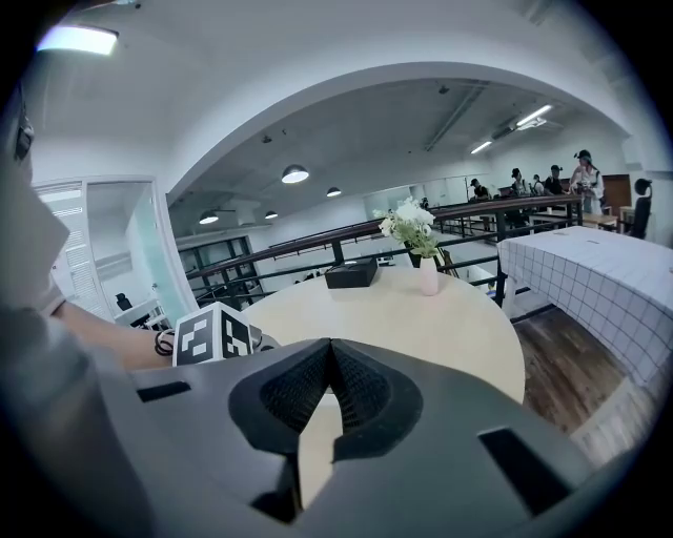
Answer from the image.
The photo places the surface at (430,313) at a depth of 1.2 ft.
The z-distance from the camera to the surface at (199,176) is 4.5 ft.
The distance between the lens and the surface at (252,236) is 19.7 ft.
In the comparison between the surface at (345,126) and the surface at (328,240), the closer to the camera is the surface at (328,240).
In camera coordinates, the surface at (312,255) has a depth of 19.4 ft.
